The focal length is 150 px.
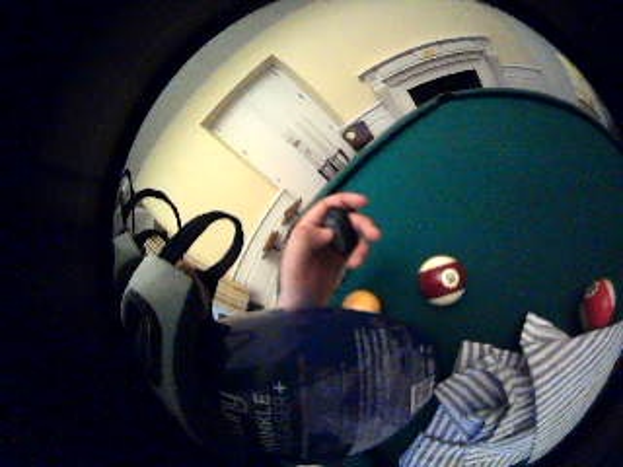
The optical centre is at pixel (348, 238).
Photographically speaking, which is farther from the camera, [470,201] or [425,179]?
[425,179]

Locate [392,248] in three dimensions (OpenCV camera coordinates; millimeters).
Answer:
(83, 18, 274)

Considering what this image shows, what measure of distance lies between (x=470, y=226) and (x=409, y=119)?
644 mm

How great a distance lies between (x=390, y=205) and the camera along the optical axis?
350mm

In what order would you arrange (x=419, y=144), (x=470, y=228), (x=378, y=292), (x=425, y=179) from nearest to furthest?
(x=470, y=228)
(x=378, y=292)
(x=425, y=179)
(x=419, y=144)

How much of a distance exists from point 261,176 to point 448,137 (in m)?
2.02

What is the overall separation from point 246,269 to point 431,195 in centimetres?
222.7

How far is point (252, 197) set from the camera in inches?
64.24

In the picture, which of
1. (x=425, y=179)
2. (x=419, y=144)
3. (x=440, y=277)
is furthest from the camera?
(x=419, y=144)

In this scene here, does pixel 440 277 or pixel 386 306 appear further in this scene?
pixel 386 306

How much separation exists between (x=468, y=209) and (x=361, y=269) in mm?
231

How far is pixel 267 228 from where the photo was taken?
1867mm

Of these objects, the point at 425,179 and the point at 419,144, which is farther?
the point at 419,144

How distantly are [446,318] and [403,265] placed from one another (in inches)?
4.27

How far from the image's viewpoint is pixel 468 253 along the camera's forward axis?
0.17 meters

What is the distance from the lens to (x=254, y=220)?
5.524 feet

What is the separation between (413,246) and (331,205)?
6.14 inches

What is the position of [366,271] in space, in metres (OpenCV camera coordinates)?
(0.036, 0.065, 0.287)

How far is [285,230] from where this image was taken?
6.375ft

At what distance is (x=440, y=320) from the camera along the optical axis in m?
0.15

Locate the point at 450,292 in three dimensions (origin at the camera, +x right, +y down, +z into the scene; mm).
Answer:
(113, 60, 136)

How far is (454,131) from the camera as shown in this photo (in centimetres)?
32.0

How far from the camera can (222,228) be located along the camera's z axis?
1438 mm
